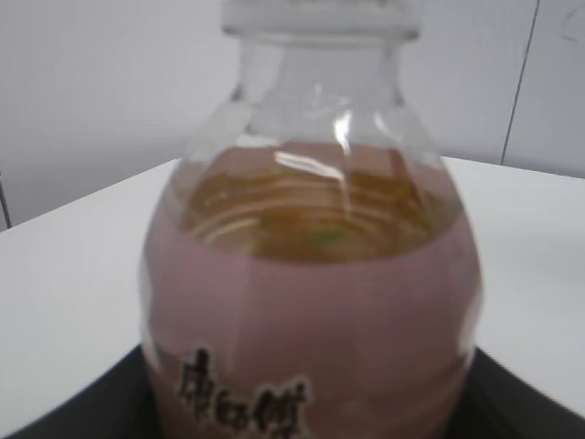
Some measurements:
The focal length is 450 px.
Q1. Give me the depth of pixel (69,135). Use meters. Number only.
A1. 0.51

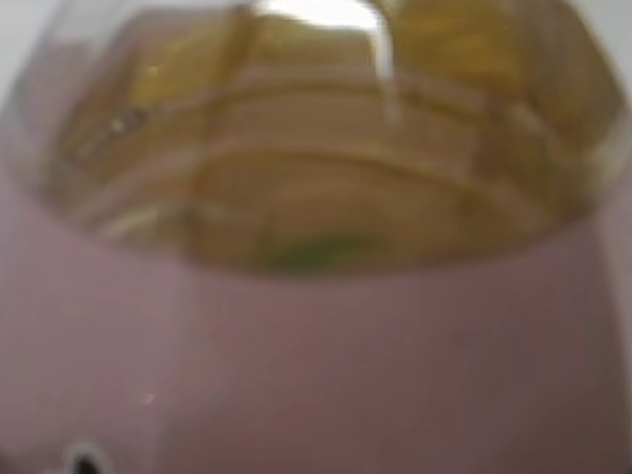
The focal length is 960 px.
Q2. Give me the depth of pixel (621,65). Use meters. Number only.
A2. 0.29

